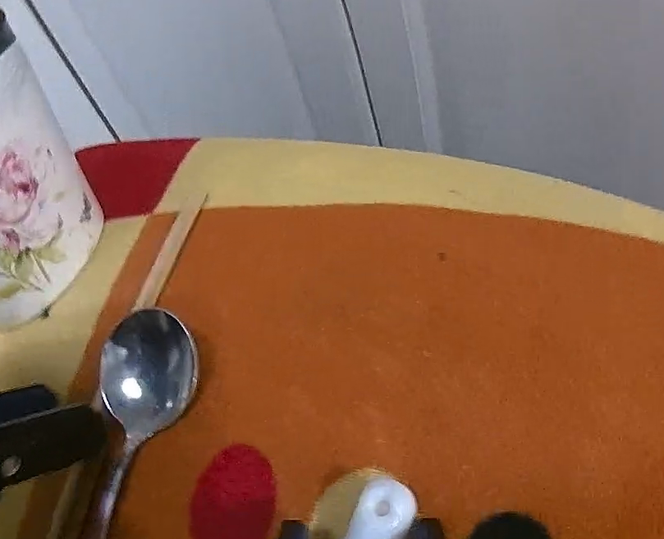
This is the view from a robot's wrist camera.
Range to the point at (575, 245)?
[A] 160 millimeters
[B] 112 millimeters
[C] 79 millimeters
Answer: A
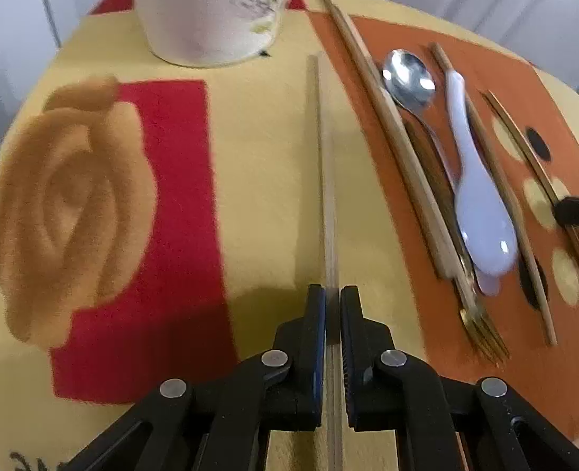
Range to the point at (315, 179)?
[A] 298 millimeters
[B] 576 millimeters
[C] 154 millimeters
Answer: C
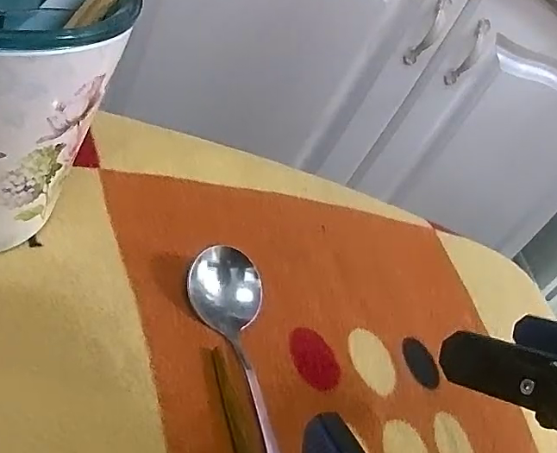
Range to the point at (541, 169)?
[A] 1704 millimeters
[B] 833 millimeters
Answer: B
